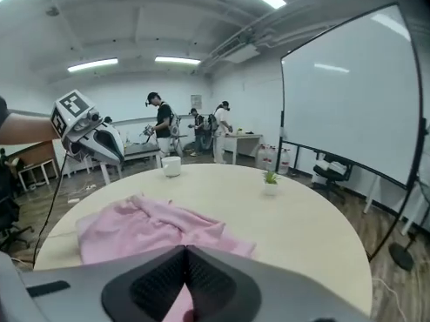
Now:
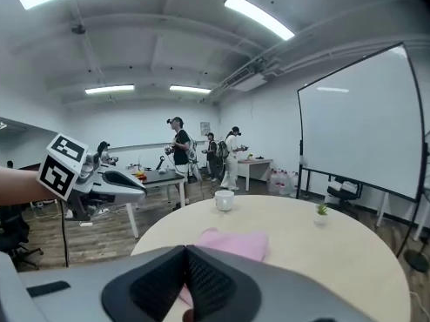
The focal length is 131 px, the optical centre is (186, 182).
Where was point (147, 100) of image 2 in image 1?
[134, 73]
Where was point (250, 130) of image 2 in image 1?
[241, 104]
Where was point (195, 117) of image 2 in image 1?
[185, 89]
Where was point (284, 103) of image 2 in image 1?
[277, 76]
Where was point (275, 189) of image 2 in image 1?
[262, 165]
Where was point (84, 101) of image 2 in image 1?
[69, 79]
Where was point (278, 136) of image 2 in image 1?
[269, 110]
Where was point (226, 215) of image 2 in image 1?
[170, 180]
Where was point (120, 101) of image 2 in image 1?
[106, 76]
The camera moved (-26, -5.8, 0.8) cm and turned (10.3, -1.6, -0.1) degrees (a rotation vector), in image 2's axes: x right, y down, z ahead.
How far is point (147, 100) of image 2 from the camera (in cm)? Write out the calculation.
Match in image 1: (134, 73)
Lens distortion: too large to triangulate
Estimated depth ≈ 419.0 cm
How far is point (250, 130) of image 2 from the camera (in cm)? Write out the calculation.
Match in image 1: (241, 104)
Lens distortion: too large to triangulate
Estimated depth ≈ 381.7 cm
